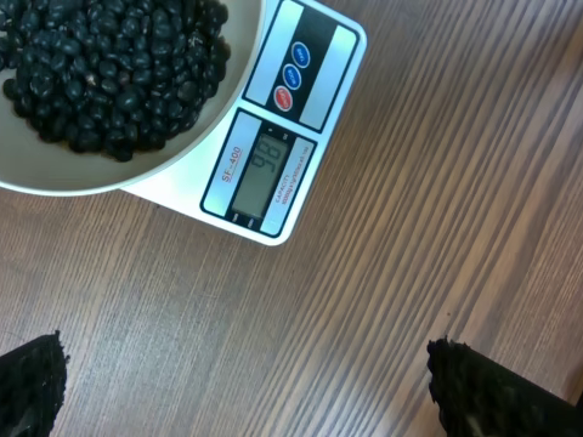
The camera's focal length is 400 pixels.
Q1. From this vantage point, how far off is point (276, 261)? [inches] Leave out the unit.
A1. 10.9

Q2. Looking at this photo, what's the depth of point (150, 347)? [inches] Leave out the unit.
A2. 10.6

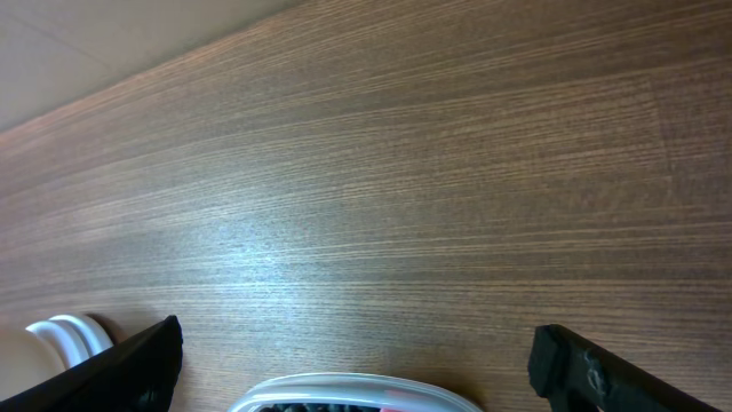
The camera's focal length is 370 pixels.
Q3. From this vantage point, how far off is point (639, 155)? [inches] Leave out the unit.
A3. 8.2

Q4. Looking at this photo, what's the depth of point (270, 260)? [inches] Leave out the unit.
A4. 11.7

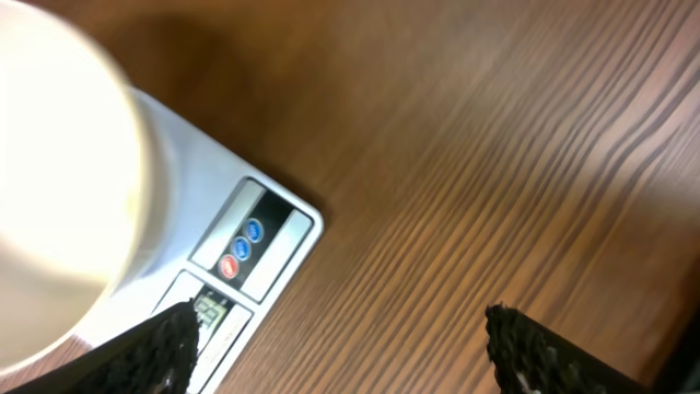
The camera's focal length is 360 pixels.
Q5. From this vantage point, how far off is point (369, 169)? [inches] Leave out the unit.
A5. 10.0

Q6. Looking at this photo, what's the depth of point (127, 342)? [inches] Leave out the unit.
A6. 2.7

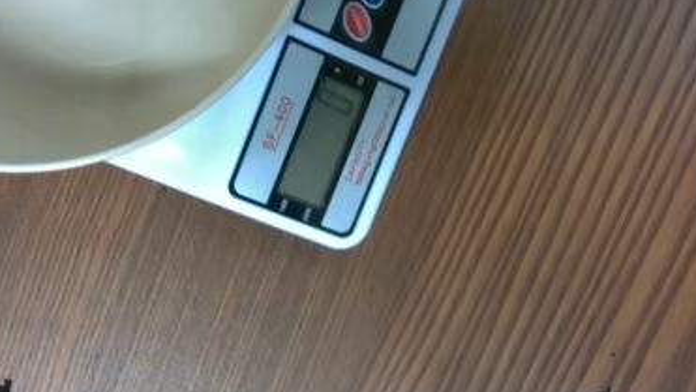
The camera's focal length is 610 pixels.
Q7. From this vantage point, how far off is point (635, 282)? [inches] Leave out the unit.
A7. 11.5

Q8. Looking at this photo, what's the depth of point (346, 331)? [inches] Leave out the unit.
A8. 11.0

